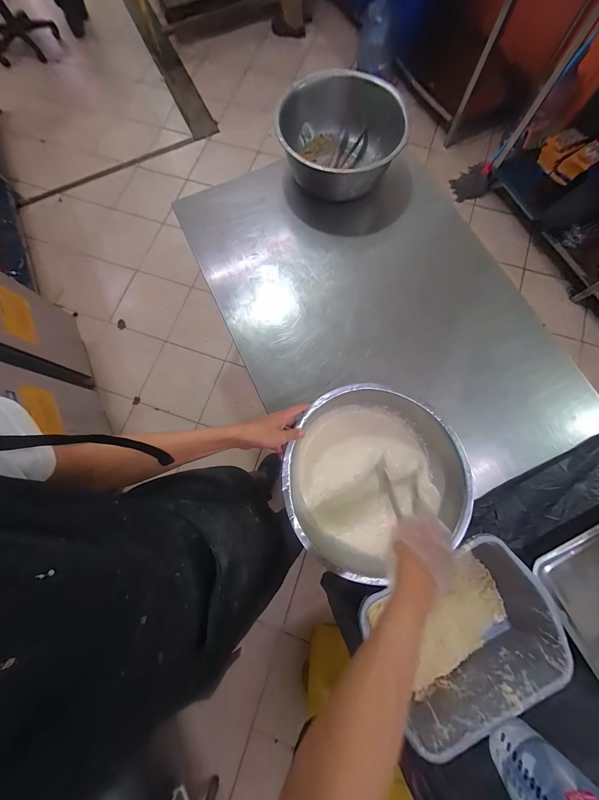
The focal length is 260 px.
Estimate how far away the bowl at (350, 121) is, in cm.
80.1
